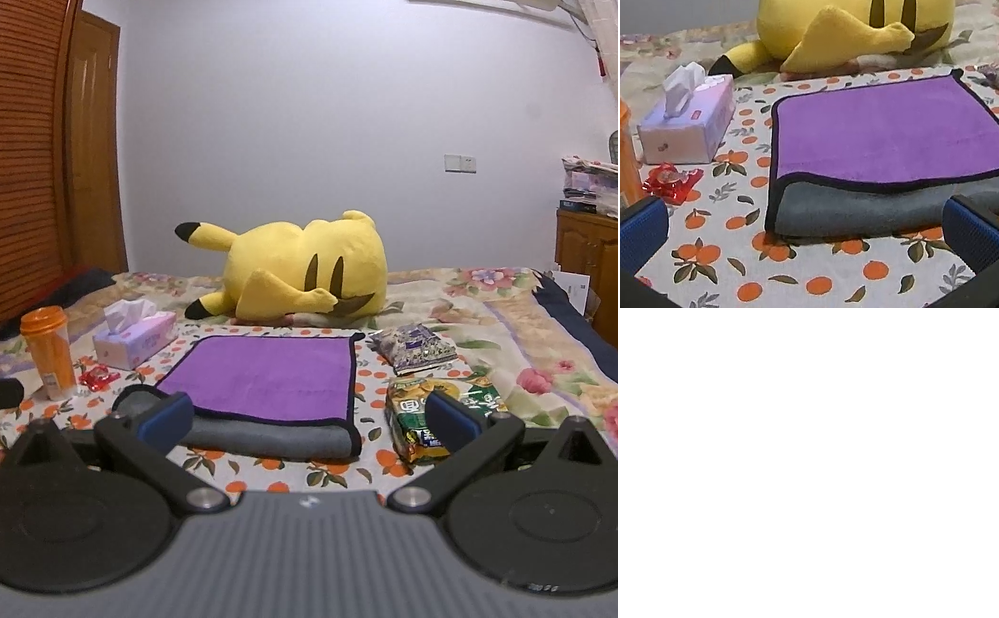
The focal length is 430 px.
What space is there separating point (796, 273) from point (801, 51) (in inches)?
17.51

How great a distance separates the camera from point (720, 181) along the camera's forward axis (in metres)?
0.47

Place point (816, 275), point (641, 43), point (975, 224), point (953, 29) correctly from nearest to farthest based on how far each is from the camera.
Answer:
point (975, 224) < point (816, 275) < point (953, 29) < point (641, 43)

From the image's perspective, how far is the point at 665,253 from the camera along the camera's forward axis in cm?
37.8

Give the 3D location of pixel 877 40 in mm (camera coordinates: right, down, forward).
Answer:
(115, -187, 690)

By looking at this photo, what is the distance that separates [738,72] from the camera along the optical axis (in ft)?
2.63

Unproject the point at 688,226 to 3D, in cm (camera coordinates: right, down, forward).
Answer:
(-11.9, 7.4, 41.0)

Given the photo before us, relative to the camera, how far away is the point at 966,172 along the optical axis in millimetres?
433

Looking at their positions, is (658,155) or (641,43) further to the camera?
(641,43)

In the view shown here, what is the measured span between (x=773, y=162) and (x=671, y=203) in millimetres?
126

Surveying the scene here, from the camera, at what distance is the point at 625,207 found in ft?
1.28

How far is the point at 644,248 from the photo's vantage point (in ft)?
0.41

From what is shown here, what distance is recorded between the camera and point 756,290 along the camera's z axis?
1.097ft

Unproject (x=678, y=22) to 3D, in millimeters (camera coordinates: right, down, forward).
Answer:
(-583, -572, 1769)

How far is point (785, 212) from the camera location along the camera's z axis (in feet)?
1.21

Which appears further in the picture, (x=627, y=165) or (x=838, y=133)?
(x=838, y=133)

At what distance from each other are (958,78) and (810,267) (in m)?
0.42

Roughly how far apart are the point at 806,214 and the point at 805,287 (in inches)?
2.65

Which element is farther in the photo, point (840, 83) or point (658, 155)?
point (840, 83)

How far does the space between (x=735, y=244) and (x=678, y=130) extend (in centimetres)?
17.2

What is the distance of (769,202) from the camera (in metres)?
0.38

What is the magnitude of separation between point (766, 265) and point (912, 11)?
1.780 feet

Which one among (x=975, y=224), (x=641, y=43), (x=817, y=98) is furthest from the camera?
(x=641, y=43)
